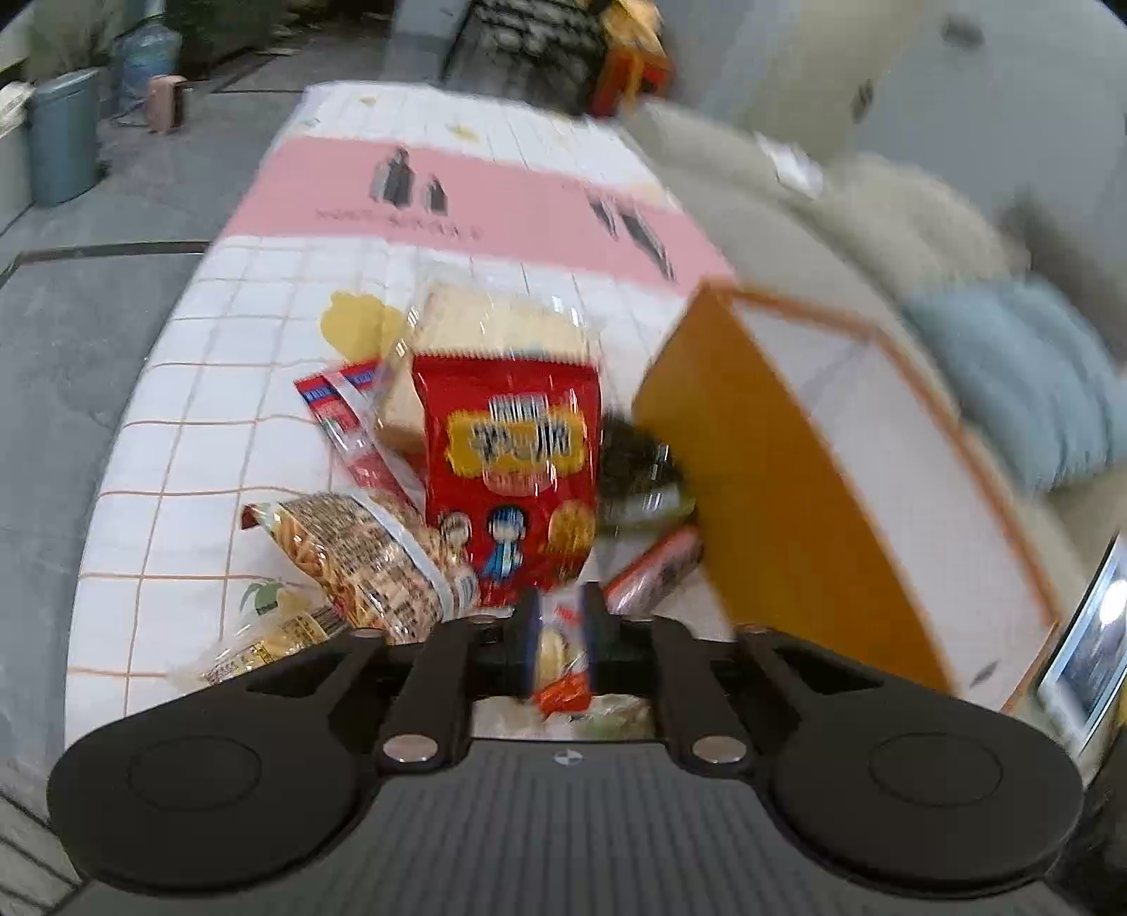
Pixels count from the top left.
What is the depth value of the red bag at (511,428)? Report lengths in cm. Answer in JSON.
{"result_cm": 23.3}
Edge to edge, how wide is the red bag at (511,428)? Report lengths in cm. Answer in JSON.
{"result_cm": 7.7}
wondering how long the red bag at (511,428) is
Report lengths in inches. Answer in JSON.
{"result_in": 4.5}
